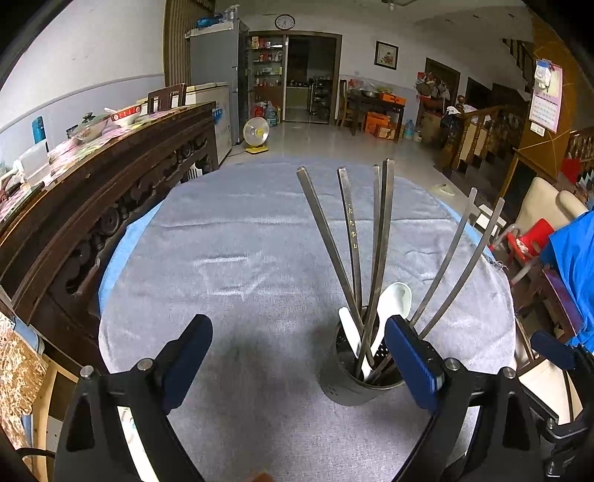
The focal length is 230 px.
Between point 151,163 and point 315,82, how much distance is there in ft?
16.02

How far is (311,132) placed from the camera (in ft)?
11.05

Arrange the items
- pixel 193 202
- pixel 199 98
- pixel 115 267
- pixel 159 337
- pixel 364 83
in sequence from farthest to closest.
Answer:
1. pixel 364 83
2. pixel 199 98
3. pixel 193 202
4. pixel 115 267
5. pixel 159 337

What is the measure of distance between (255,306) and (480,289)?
17.08 inches

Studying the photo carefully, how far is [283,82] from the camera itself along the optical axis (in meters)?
3.46

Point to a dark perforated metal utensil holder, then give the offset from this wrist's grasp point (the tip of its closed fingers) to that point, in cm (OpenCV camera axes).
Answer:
(345, 389), offset (4.6, 9.1, 5.2)

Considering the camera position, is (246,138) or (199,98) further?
(246,138)

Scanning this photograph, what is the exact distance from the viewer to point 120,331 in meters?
0.25

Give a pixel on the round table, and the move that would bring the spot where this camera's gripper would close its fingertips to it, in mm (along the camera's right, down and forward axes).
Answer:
(241, 241), offset (-101, -60, 283)

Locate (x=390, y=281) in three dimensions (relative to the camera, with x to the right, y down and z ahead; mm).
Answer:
(158, 44, 359)

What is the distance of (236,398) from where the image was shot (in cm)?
21.9

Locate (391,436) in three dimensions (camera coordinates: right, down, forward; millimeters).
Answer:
(110, 211, 184)

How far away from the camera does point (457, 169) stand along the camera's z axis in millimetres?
2450

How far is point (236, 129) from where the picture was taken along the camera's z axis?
2515mm

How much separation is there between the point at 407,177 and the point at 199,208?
248.9 cm

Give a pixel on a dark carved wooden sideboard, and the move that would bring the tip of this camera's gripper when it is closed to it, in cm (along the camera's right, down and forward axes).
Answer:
[111,174], offset (-37.8, -20.0, 20.0)

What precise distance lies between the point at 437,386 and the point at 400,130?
4.51m

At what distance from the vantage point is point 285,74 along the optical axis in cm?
337.5

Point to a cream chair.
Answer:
(538, 204)

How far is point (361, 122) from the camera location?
11.980ft

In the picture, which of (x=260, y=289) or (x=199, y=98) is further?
(x=199, y=98)
